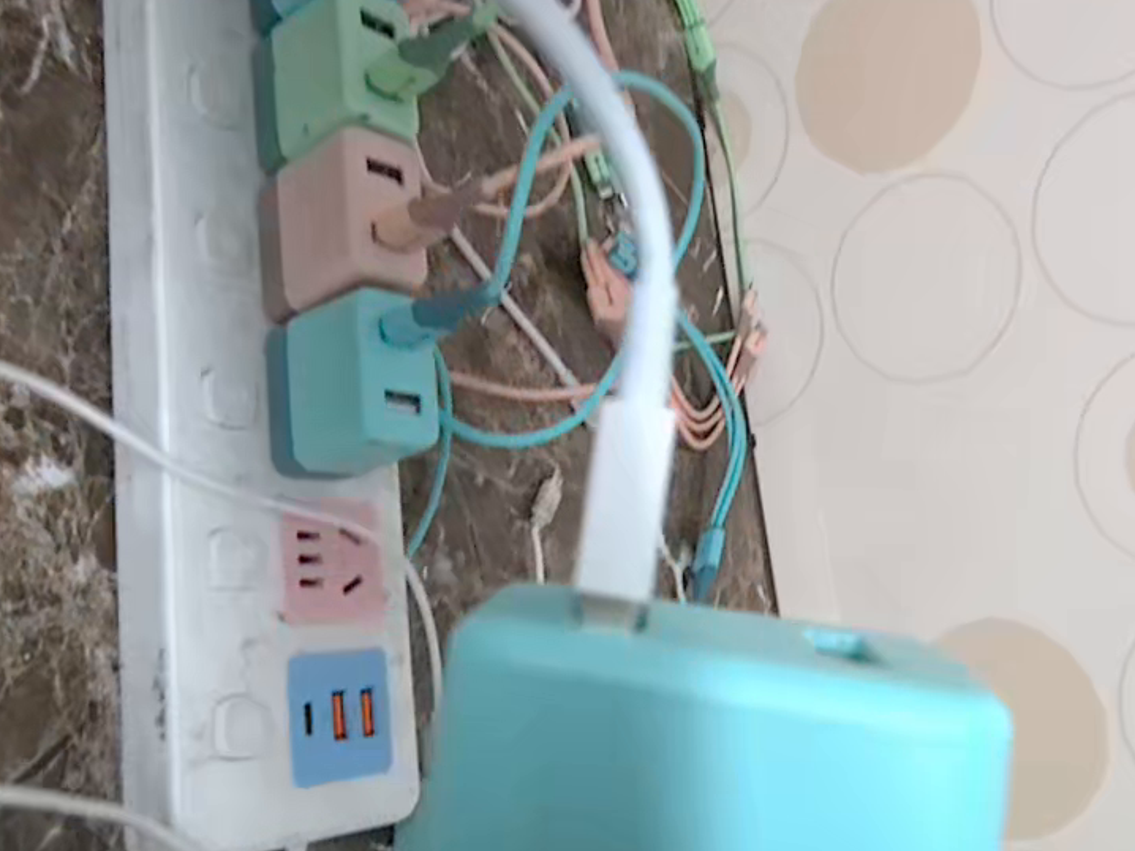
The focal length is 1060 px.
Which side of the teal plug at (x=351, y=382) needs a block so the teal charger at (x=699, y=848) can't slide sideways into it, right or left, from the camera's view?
right
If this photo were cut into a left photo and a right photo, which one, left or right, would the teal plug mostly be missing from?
right
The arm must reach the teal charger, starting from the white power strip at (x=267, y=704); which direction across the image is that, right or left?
right
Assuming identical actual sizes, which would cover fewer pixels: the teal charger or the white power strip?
the white power strip
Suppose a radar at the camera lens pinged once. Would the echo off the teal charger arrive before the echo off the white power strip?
yes
